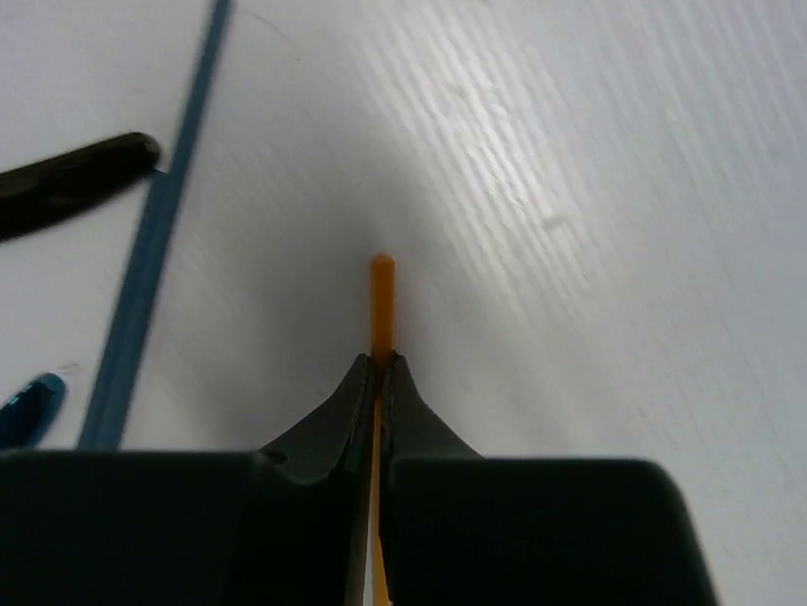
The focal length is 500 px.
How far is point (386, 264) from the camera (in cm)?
14.2
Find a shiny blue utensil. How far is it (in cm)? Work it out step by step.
Position in the image: (25, 408)
Edge pixels: (12, 396), (46, 430)
Apparent size = √((46 - 12)² + (430 - 396)²) = 48 px
Physical size ≈ 1.4 cm
Depth = focal length · physical size / apparent size = 500 · 1.4 / 48 = 14.6 cm
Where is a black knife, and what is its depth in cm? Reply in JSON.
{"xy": [76, 178], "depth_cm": 13.3}
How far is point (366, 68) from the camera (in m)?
0.130
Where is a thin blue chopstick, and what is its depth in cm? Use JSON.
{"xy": [151, 253], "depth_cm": 14.0}
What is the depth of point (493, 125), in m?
0.133
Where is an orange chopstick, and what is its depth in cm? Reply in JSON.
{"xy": [381, 303], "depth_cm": 14.5}
